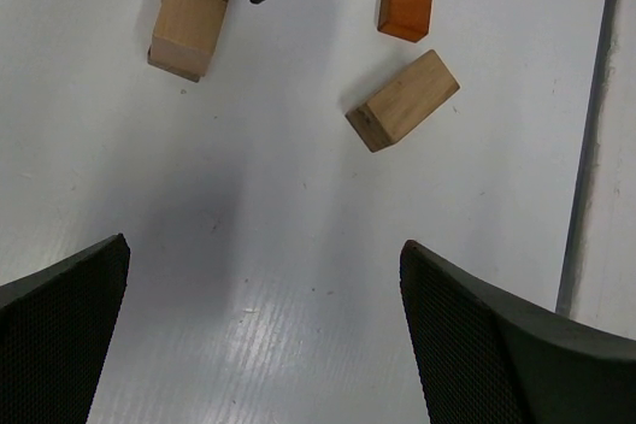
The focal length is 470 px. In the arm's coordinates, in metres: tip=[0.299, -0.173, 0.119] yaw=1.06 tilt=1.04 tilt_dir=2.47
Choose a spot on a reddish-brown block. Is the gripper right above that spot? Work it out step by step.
Reddish-brown block: pixel (406, 4)
Going straight down, the gripper lands at: (216, 252)
Offset right in the image: about 0.114 m
Offset up in the image: about 0.157 m
Image right, in the arm's axes = (cos(yaw), sin(yaw)) = (cos(1.06), sin(1.06)) = (0.489, 0.872)
Image up, in the arm's axes = (-sin(yaw), cos(yaw)) = (-0.872, 0.489)
Move = offset right * image right + offset up * image up = 0.114 * (0.489, 0.872) + 0.157 * (-0.872, 0.489) = (-0.081, 0.176) m
Target = tip + move = (0.299, -0.173) + (-0.081, 0.176) = (0.218, 0.003) m
Length of the move = sqrt((-0.081)^2 + 0.176^2) = 0.194 m
Lined up (within 0.02 m)? 0.194 >= 0.02, so no
